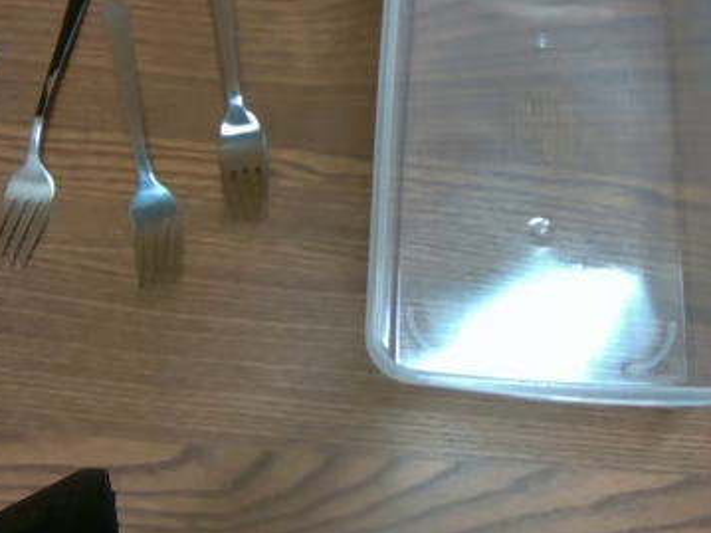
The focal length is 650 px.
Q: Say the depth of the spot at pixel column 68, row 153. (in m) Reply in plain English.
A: In this image, the depth of the spot at pixel column 68, row 153 is roughly 0.365 m.
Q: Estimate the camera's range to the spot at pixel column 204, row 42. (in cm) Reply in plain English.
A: The z-distance from the camera to the spot at pixel column 204, row 42 is 38.3 cm.
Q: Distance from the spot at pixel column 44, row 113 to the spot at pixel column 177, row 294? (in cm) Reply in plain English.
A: The Euclidean distance from the spot at pixel column 177, row 294 to the spot at pixel column 44, row 113 measures 12.7 cm.
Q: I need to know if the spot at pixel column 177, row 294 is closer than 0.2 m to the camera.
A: no
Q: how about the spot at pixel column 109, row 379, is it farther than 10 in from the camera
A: yes
